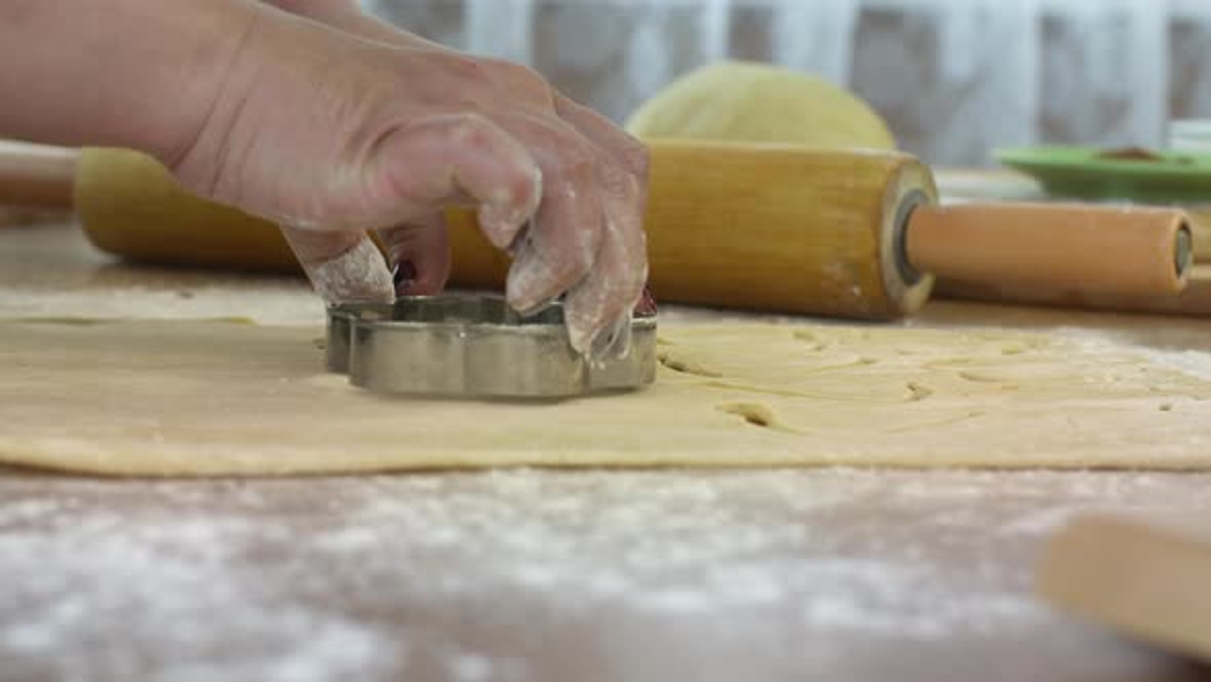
the rolling pin handle at [1053, 247] physical width: 3 cm
longest side of the metal cookie cutter at [479, 352]: 9 cm
the metal cookie cutter at [479, 352] or the ball of dough nearer camera: the metal cookie cutter
the ball of dough actual length: 13 cm
